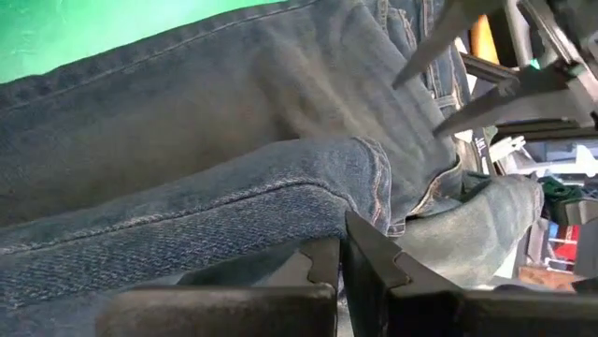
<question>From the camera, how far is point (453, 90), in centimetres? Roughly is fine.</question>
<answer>Maybe 40cm.</answer>
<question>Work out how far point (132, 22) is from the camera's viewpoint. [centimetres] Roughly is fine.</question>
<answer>About 24cm.</answer>
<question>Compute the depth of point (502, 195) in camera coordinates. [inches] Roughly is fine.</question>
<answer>Estimated at 13in.</answer>
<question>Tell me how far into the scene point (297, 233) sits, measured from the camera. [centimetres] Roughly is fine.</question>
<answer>Close to 10cm.</answer>
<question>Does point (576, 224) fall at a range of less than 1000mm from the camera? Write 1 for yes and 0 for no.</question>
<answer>1</answer>
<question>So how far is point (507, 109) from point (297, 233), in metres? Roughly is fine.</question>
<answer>Around 0.17m.</answer>
